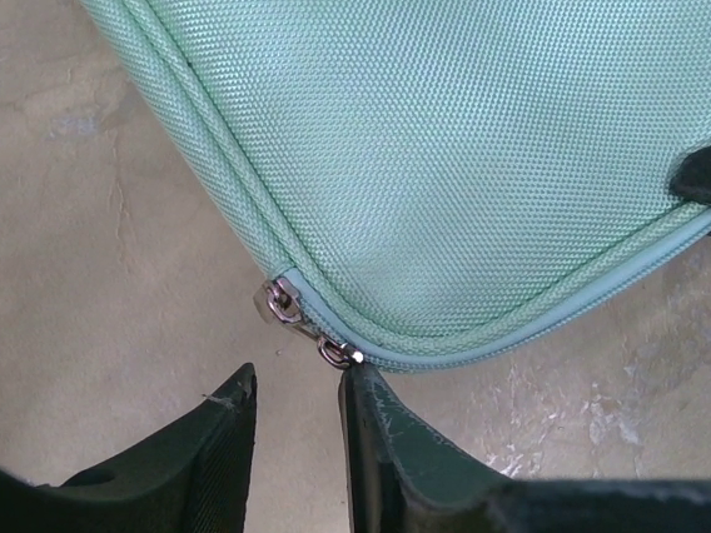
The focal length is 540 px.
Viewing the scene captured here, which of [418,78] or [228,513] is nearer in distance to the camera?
[228,513]

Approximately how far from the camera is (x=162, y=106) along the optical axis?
147 millimetres

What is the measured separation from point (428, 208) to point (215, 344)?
12.2cm

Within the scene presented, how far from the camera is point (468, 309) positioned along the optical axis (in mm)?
140

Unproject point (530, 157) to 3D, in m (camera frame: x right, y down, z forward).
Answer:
(0.047, -0.029, 0.147)

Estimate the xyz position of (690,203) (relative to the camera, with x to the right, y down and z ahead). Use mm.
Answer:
(91, -17, 149)

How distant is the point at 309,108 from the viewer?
14.3cm

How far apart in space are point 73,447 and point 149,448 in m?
0.16

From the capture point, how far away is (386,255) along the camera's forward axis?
14.0 cm

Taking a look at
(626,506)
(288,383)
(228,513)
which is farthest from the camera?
(288,383)

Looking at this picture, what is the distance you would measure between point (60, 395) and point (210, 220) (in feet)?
0.32

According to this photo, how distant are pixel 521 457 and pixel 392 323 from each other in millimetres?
125

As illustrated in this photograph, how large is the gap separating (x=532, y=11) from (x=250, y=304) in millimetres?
147

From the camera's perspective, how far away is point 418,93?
0.479 feet

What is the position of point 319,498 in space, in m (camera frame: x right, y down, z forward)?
(-0.015, 0.096, 0.219)

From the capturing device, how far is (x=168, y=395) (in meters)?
0.22

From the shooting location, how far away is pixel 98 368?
219 mm

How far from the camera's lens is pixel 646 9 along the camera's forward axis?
15.6 centimetres

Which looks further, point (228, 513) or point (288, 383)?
point (288, 383)

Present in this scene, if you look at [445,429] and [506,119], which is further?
[445,429]

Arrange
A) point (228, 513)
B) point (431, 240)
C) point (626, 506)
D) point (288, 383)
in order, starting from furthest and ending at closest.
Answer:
1. point (288, 383)
2. point (431, 240)
3. point (228, 513)
4. point (626, 506)

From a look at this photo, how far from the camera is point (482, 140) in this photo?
0.15m

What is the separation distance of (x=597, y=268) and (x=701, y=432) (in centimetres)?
14.1
